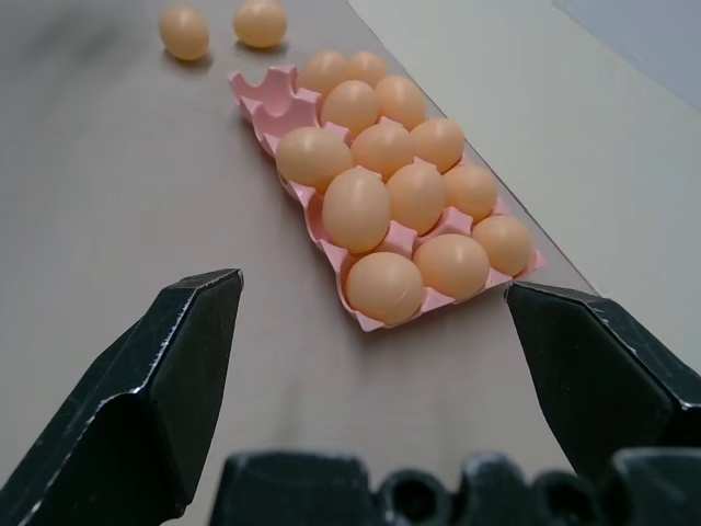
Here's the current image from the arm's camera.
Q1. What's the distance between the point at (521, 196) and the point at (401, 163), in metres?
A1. About 0.131 m

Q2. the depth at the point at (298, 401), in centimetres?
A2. About 21.1 cm

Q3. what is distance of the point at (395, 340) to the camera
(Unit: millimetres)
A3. About 248 mm

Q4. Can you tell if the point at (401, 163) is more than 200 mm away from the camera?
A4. Yes

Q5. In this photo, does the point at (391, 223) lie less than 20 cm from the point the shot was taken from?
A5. No

